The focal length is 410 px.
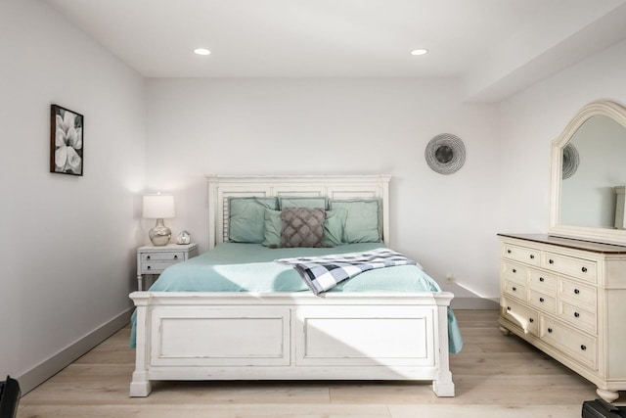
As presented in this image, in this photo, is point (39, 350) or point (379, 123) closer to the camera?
point (39, 350)

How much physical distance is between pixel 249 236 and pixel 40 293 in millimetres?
1780

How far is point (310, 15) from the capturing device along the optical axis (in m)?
2.99

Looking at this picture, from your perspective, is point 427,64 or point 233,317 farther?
point 427,64

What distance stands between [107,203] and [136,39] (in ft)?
4.67

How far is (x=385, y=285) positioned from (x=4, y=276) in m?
2.30

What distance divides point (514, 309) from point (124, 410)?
2959mm

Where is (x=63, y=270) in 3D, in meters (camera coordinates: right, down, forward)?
(-1.82, 0.45, 2.96)

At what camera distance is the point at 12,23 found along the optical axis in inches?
97.5

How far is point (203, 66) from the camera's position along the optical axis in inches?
161

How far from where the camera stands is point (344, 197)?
437 cm

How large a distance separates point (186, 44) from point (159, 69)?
0.80 metres

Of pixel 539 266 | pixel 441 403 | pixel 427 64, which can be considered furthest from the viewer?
pixel 427 64

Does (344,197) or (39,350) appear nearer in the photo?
(39,350)

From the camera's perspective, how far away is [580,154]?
3.19 m

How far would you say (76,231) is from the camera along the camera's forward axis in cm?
313

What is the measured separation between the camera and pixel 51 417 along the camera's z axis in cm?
222

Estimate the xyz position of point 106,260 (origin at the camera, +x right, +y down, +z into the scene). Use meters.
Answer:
(-1.82, 0.46, 3.58)

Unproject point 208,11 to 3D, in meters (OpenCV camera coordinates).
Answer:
(-0.75, -1.42, 2.93)

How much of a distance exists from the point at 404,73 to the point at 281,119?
1406 mm

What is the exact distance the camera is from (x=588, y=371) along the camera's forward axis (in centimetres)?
249

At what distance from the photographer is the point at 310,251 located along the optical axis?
3.44 m

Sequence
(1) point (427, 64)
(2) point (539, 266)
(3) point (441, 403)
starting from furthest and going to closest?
(1) point (427, 64), (2) point (539, 266), (3) point (441, 403)
